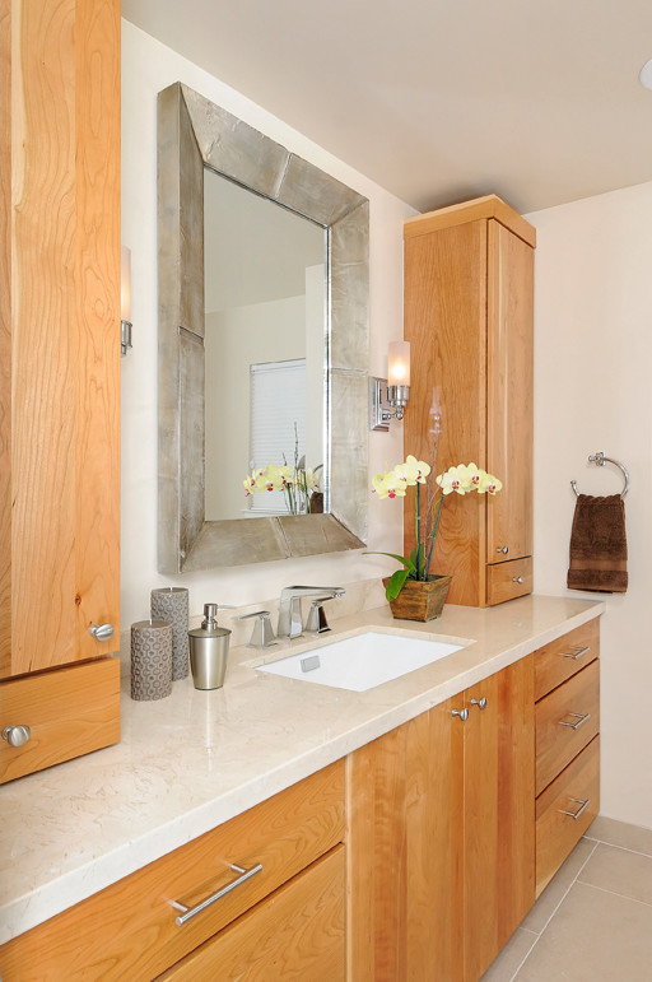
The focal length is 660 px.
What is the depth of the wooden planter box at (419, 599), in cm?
207.0
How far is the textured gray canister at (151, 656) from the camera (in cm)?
127.6
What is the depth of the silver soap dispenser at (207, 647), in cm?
134.4
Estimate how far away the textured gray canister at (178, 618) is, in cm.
142.4
